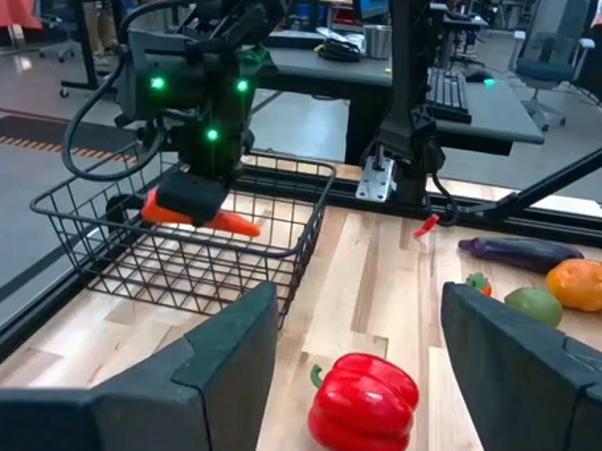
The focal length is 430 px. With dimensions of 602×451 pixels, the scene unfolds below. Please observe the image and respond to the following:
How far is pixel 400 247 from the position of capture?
62.5cm

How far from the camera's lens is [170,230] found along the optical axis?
63.7cm

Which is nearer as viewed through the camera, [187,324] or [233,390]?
[233,390]

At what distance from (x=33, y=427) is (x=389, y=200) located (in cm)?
70.5

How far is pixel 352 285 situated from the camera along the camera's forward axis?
1.795 feet

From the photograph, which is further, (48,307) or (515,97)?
(515,97)

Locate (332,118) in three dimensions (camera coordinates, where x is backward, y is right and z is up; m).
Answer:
(-3.821, 0.288, 0.957)

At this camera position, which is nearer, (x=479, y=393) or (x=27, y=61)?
(x=479, y=393)

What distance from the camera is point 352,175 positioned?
2.682ft

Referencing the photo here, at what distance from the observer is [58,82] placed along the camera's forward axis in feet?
15.114

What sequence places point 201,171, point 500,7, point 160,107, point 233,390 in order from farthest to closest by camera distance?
point 500,7, point 201,171, point 160,107, point 233,390

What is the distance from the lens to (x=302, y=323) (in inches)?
19.09

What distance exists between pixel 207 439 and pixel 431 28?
1.923 ft

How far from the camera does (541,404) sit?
0.063m

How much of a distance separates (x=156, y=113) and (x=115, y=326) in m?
0.235

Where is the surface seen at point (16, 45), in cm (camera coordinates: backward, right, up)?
(-546.6, -353.3, 224.2)

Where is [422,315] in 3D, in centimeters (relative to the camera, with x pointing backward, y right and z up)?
(-50.2, 14.5, -10.7)

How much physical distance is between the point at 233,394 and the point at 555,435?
4.9cm

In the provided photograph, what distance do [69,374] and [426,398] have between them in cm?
34.0

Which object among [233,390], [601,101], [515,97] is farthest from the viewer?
[601,101]

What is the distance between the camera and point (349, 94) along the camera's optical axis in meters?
0.982

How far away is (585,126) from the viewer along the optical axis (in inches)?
160.61

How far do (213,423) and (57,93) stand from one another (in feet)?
16.498
